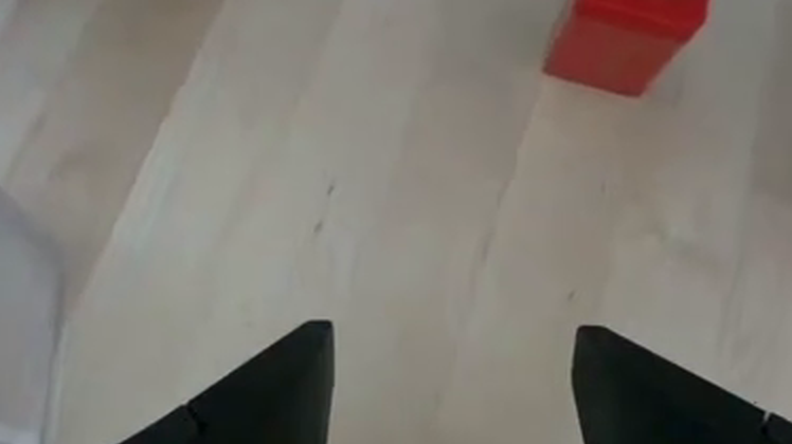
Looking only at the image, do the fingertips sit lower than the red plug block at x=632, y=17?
yes
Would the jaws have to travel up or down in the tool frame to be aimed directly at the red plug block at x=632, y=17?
up
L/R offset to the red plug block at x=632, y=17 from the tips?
8 centimeters to the right
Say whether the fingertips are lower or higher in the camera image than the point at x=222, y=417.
higher
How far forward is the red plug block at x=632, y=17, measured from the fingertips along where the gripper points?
16 centimeters
